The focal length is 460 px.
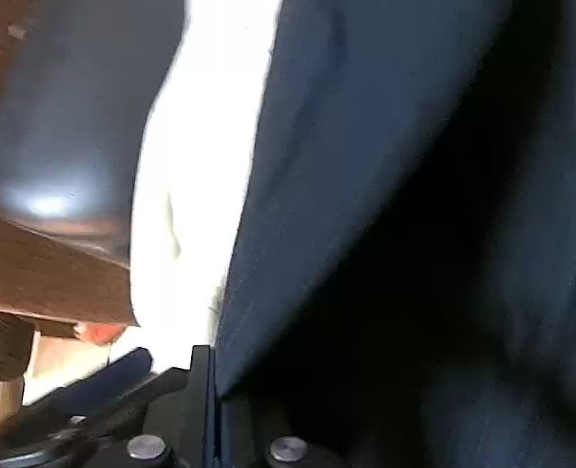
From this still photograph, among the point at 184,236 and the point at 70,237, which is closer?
the point at 184,236

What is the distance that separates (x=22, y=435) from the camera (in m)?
0.11

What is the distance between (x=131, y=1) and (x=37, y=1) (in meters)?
0.25

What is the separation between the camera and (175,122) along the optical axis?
323 millimetres

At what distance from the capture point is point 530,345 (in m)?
0.12

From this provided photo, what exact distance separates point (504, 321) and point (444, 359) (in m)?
0.02

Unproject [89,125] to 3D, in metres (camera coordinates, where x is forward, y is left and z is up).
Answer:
(0.368, 0.172, 0.098)

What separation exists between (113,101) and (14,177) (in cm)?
13.5

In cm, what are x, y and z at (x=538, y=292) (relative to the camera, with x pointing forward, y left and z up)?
(12.7, -7.9, -1.8)

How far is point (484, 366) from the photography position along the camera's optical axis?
0.433 feet

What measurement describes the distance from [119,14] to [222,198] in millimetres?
248

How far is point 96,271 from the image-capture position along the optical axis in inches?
24.80

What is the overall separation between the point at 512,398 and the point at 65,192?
14.50 inches

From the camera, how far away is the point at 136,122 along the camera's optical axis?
0.35 metres

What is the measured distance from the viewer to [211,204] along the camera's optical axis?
0.953 feet

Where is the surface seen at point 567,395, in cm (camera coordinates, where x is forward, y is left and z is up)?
(11.3, -8.6, -4.7)

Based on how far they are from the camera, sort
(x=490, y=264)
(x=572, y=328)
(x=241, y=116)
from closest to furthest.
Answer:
1. (x=572, y=328)
2. (x=490, y=264)
3. (x=241, y=116)

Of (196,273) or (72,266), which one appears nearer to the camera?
(196,273)

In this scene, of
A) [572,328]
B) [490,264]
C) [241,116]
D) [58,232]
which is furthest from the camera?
[58,232]

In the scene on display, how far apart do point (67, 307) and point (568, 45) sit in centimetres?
65.3

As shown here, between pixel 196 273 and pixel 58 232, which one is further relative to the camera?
pixel 58 232

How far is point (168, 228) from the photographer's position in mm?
322

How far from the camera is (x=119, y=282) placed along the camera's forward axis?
66.7 cm
